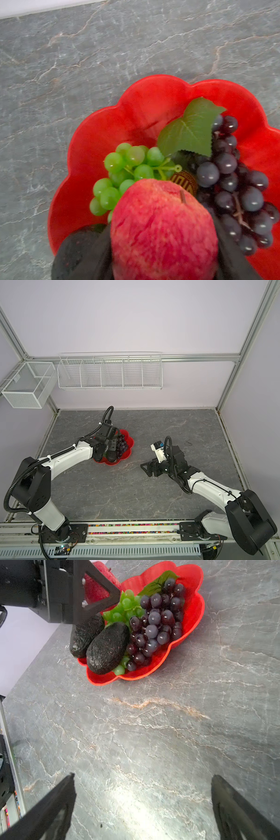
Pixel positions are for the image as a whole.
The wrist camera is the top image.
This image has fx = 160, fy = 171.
Along the viewing direction, how far away is the small red-pink round fruit at column 159, row 213, in centimetres? Answer in JSON.
=> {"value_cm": 6.5}
Along the viewing direction, how far away is the green leaf at column 191, row 128, in centimetres? Answer in JSON.
=> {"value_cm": 14.3}
Along the viewing direction, how far away is the point at column 27, row 254, in centimetres? Answer in JSON.
=> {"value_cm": 22.7}
